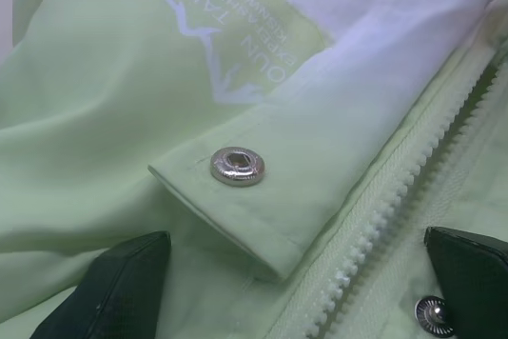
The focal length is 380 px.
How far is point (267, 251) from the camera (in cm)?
8.1
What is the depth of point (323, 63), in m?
0.119
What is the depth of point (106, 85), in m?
0.103
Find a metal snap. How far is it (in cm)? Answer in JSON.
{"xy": [238, 167], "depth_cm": 9.0}
